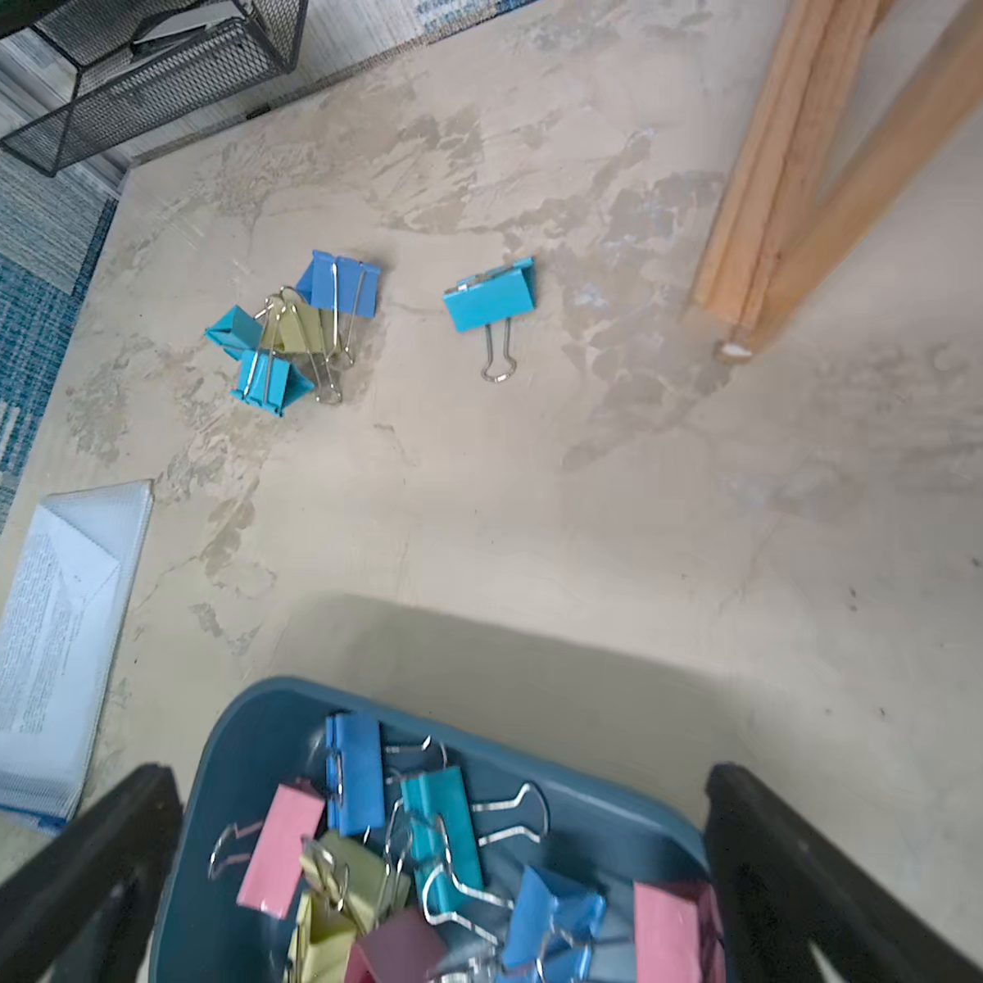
[request] How far is the fingertip position from the pink clip at (271, 878)?
a) 8.7 cm b) 23.3 cm c) 38.2 cm d) 14.3 cm
[reply] b
[request] gripper to the teal binder clip at (495, 295) move?? left right up down fwd back
a) 3.1 cm right, 3.6 cm up, 28.0 cm forward b) 3.1 cm left, 3.6 cm up, 28.0 cm forward c) 3.1 cm right, 3.6 cm down, 28.0 cm forward d) 3.1 cm left, 3.6 cm down, 28.0 cm forward
[reply] a
